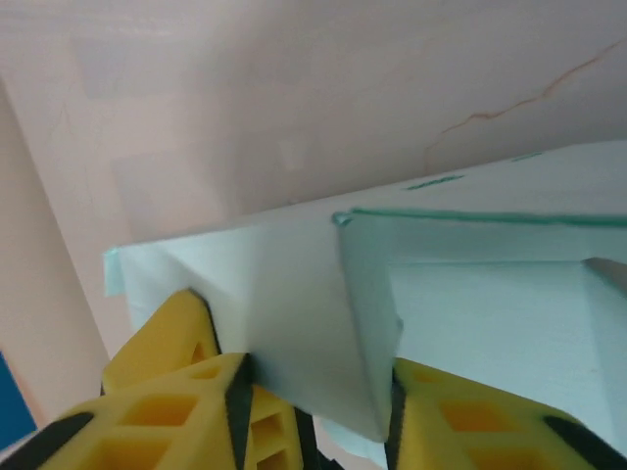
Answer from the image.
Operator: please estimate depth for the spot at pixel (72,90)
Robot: 15.6in.
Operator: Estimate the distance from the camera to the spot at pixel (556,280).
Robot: 5.4in.
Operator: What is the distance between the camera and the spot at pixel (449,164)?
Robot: 6.5in.
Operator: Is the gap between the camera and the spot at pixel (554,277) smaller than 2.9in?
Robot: No.
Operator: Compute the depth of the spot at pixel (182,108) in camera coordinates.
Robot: 11.0in.
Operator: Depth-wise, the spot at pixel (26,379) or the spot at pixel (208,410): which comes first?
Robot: The spot at pixel (208,410).
